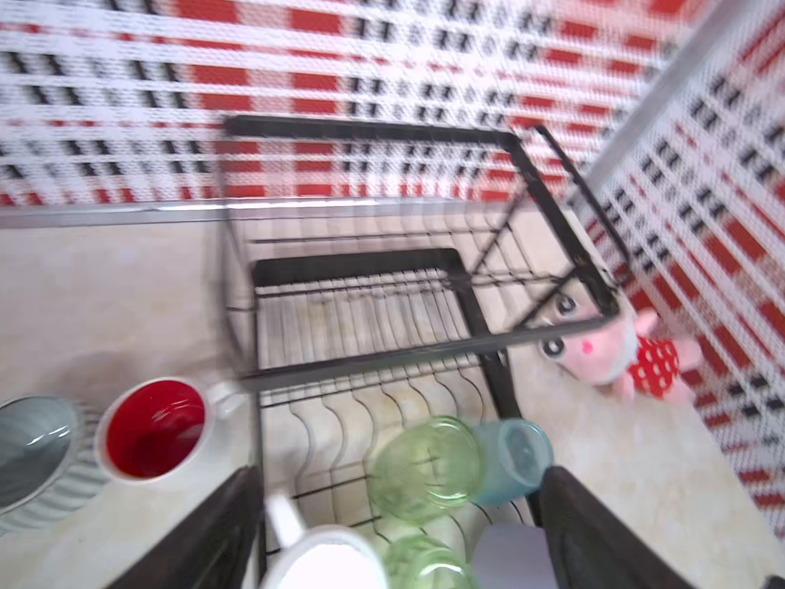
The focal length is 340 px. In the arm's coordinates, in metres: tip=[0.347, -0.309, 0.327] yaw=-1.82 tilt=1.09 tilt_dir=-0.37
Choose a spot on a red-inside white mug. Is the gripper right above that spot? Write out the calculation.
Red-inside white mug: pixel (155, 429)
Going straight down, the gripper lands at: (335, 523)
Gap right in the image ≈ -0.180 m
Gap up in the image ≈ 0.076 m
Image right, in the arm's axes = (cos(yaw), sin(yaw)) = (cos(-1.82), sin(-1.82)) = (-0.247, -0.969)
Image up, in the arm's axes = (-sin(yaw), cos(yaw)) = (0.969, -0.247)
Move = gap right * image right + gap up * image up = -0.180 * (-0.247, -0.969) + 0.076 * (0.969, -0.247) = (0.118, 0.156) m
Goal = tip + move = (0.347, -0.309) + (0.118, 0.156) = (0.465, -0.153) m
Distance to move = sqrt(0.118^2 + 0.156^2) = 0.196 m
Lined up (within 0.02 m)? 0.196 >= 0.02, so no
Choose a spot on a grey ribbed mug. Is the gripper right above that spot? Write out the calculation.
Grey ribbed mug: pixel (14, 455)
Going straight down, the gripper lands at: (335, 523)
Gap right in the image ≈ -0.281 m
Gap up in the image ≈ 0.047 m
Image right, in the arm's axes = (cos(yaw), sin(yaw)) = (cos(-1.82), sin(-1.82)) = (-0.247, -0.969)
Image up, in the arm's axes = (-sin(yaw), cos(yaw)) = (0.969, -0.247)
Move = gap right * image right + gap up * image up = -0.281 * (-0.247, -0.969) + 0.047 * (0.969, -0.247) = (0.115, 0.261) m
Goal = tip + move = (0.347, -0.309) + (0.115, 0.261) = (0.462, -0.048) m
Distance to move = sqrt(0.115^2 + 0.261^2) = 0.285 m
Lined up (within 0.02 m)? 0.285 >= 0.02, so no
